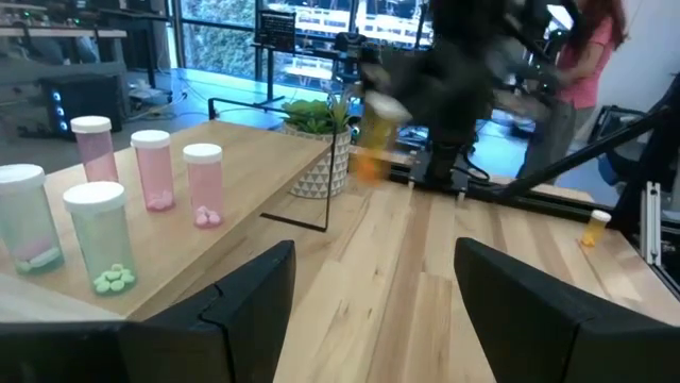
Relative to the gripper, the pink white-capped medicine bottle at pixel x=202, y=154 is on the left.
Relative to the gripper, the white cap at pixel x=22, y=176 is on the left.
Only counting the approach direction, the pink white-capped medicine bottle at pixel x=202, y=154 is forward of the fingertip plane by 14 cm.
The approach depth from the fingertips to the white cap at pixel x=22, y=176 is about 8 cm.
